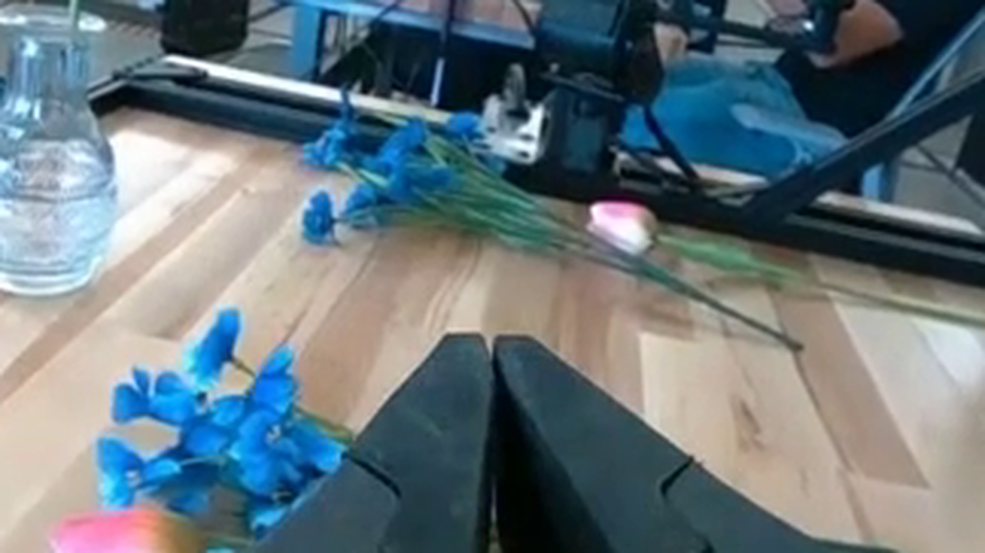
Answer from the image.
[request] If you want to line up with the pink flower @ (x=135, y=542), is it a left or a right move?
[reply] I'm going with left.
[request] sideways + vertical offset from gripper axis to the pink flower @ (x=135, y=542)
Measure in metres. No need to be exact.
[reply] It's 0.09 metres left and 0.14 metres down in the gripper's frame.
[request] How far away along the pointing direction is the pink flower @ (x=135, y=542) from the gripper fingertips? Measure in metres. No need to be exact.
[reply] Something like 0.15 metres.
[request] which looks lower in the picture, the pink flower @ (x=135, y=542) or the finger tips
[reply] The pink flower @ (x=135, y=542) is lower in the picture.
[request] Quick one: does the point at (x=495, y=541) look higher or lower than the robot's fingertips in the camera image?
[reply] The point at (x=495, y=541) is lower in the camera image.
